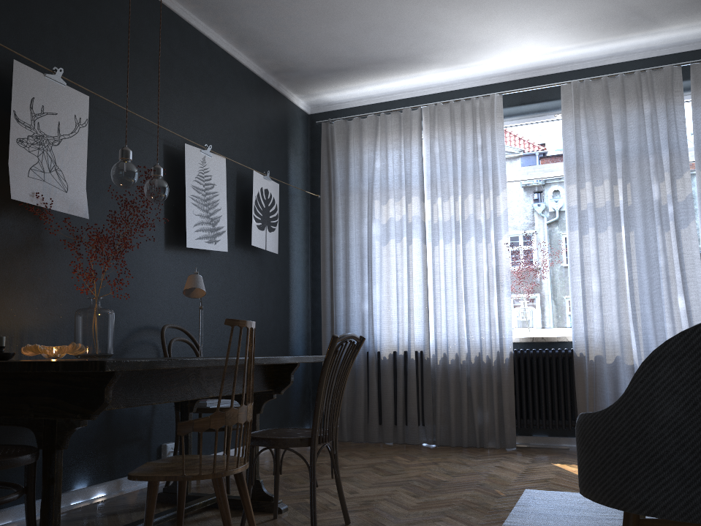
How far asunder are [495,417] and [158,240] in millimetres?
2773

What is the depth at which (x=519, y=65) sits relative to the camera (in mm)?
5226

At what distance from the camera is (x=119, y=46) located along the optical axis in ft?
12.2

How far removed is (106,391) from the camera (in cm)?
195

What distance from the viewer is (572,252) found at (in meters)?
4.86

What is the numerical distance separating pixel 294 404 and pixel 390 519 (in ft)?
8.74

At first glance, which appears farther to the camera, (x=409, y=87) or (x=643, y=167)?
(x=409, y=87)

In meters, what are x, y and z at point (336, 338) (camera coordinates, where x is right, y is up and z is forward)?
(-0.05, -0.30, 2.55)

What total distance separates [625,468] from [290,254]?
4.22m

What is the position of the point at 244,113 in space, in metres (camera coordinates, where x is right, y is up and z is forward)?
(-0.81, 1.15, 4.98)

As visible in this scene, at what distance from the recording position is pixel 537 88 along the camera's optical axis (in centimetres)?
511

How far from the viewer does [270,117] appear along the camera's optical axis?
5.37 m

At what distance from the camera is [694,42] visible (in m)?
4.87

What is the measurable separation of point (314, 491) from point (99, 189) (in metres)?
2.02

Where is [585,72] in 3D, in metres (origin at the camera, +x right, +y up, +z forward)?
(1.86, 1.50, 5.17)

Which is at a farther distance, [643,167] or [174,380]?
[643,167]

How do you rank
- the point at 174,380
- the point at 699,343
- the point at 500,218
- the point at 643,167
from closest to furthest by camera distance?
the point at 699,343
the point at 174,380
the point at 643,167
the point at 500,218

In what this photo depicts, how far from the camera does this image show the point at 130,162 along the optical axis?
2691mm

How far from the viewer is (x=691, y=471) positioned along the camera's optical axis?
4.66ft

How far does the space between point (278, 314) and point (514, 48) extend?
276cm

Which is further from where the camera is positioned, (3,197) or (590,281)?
(590,281)

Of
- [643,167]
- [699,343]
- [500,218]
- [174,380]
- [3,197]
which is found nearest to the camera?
[699,343]

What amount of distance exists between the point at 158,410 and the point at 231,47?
2.66 meters
